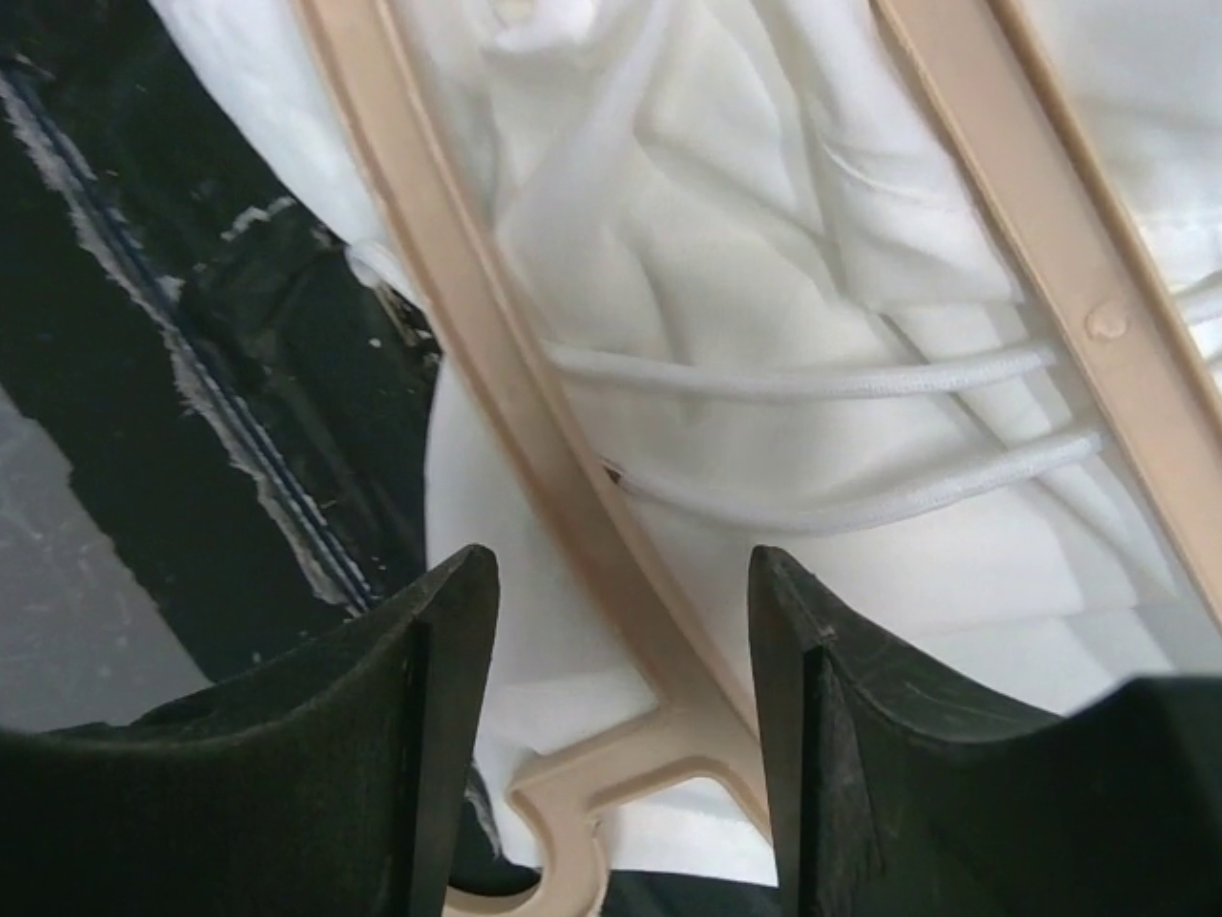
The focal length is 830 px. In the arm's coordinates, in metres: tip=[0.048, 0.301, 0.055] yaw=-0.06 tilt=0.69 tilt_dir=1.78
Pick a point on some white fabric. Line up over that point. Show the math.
White fabric: at (713, 176)
Spot straight below the gripper: (634, 544)
Offset right in the image: about 0.016 m
Offset up in the image: about 0.066 m
Image right, in the arm's axes = (cos(yaw), sin(yaw)) = (cos(-0.06), sin(-0.06)) = (0.998, -0.060)
Image up, in the arm's axes = (-sin(yaw), cos(yaw)) = (0.060, 0.998)
Move = offset right * image right + offset up * image up = 0.016 * (0.998, -0.060) + 0.066 * (0.060, 0.998) = (0.020, 0.065) m
New position = tip + move = (0.048, 0.301) + (0.020, 0.065) = (0.068, 0.366) m
Length of the move = sqrt(0.020^2 + 0.065^2) = 0.068 m
Already lined up (within 0.02 m)? 0.068 >= 0.02, so no
